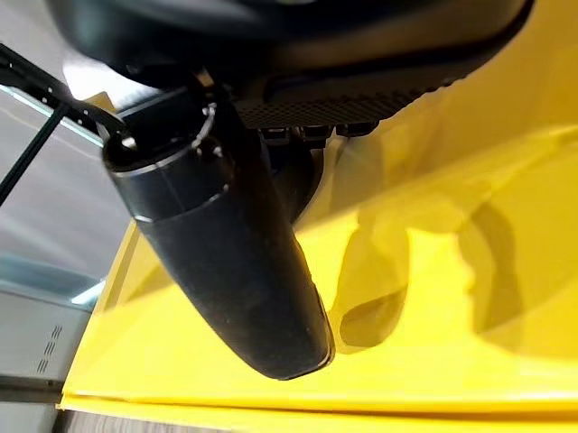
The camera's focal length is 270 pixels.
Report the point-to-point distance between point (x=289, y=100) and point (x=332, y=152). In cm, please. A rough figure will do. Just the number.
17
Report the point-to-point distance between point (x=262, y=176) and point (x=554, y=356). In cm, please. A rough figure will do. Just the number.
12
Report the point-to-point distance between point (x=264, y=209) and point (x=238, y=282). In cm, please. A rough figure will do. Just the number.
2
